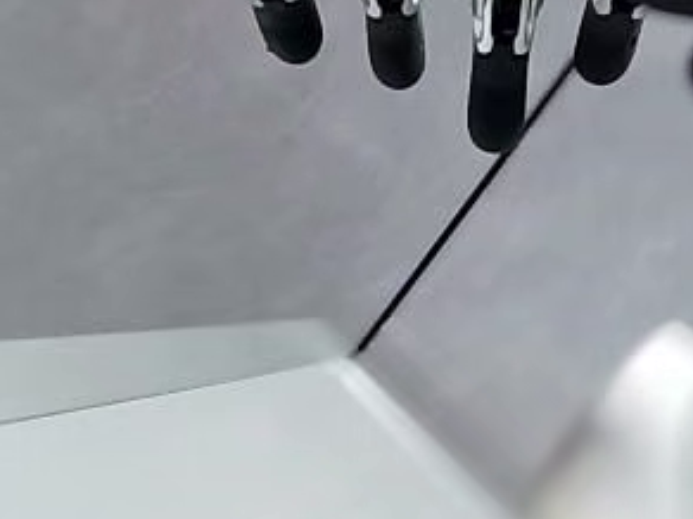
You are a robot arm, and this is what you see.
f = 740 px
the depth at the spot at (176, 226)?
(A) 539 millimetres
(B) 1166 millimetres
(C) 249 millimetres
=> A
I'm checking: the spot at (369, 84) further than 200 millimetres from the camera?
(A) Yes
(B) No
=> A
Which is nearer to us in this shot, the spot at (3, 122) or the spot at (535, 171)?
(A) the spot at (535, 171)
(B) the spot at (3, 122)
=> A
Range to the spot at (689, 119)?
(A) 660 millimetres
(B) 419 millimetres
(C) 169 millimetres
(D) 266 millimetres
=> B
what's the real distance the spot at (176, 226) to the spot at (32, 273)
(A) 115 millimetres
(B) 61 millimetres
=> A
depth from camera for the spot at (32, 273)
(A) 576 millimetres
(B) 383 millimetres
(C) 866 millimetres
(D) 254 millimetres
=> A
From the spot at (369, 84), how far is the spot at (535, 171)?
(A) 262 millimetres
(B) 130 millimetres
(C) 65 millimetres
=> B
